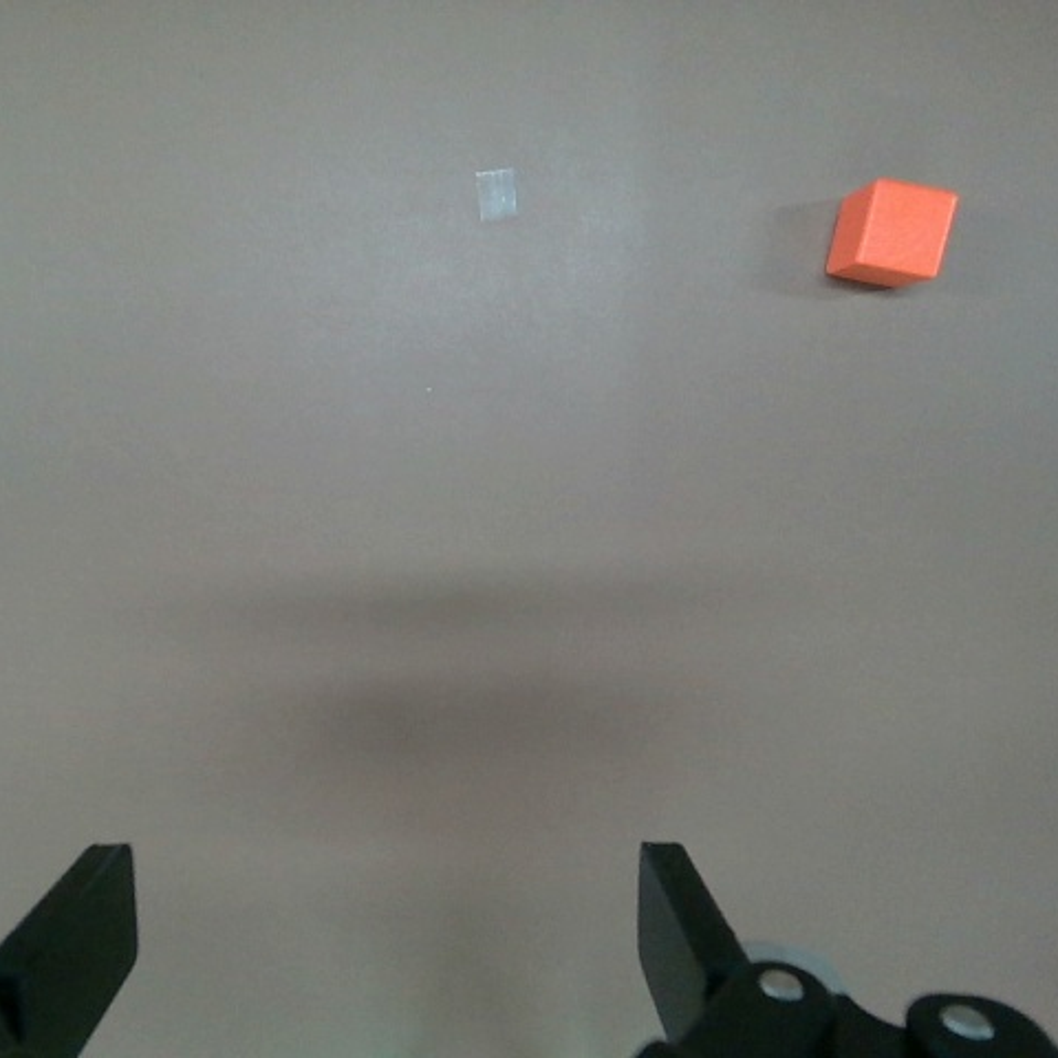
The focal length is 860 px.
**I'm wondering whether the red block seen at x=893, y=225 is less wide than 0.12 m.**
yes

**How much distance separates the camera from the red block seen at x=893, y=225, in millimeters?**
499 mm

